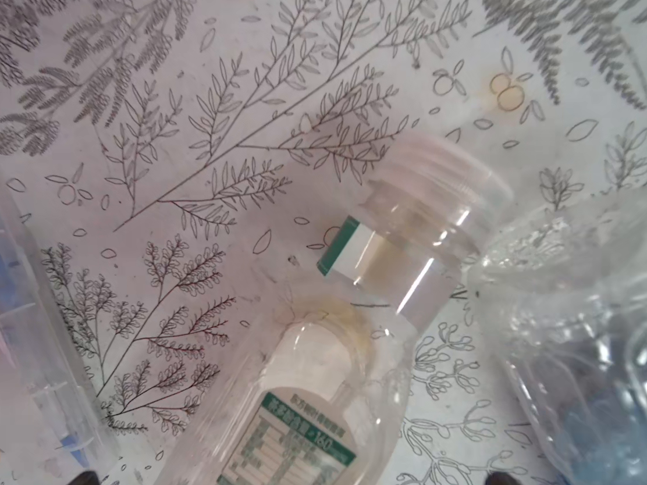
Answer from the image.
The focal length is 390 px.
Question: From where the camera is, is the spot at pixel [431, 265] the more distant one compared to the spot at pixel [69, 179]?
Answer: no

Question: Give me the range from the camera to the spot at pixel [641, 464]. No need to be exact.
Answer: about 10 centimetres

Question: How far is the spot at pixel [454, 342] from me, looking through this camera? No need to be exact.
Answer: about 16 centimetres

Question: The spot at pixel [548, 468] — depth? No need to be exact.
Answer: about 16 centimetres

Question: Please estimate how far the spot at pixel [210, 356] lies from the spot at pixel [69, 179]. No need to be exact.
Answer: about 9 centimetres

